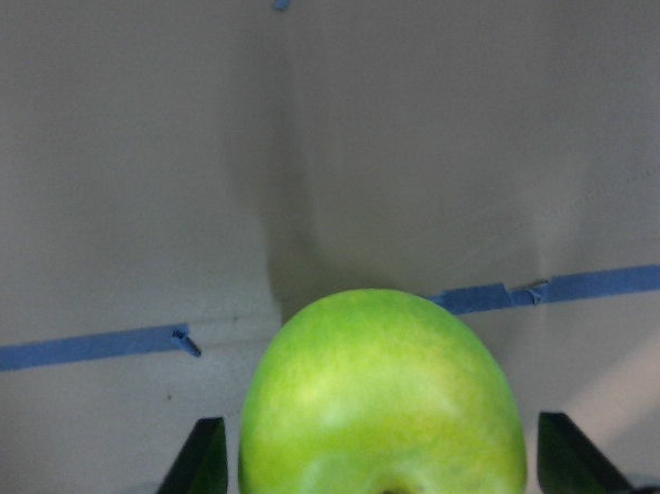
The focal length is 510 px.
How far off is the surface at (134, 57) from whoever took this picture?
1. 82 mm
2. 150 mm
2
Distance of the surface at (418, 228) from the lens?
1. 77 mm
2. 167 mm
2
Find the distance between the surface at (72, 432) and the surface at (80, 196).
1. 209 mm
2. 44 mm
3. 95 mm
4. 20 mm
3
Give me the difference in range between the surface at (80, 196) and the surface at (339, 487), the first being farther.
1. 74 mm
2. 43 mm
2
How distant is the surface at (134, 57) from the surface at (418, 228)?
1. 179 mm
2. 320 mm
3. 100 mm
3
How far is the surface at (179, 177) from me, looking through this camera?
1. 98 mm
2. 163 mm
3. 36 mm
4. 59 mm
2
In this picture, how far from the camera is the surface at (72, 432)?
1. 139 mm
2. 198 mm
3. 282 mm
2
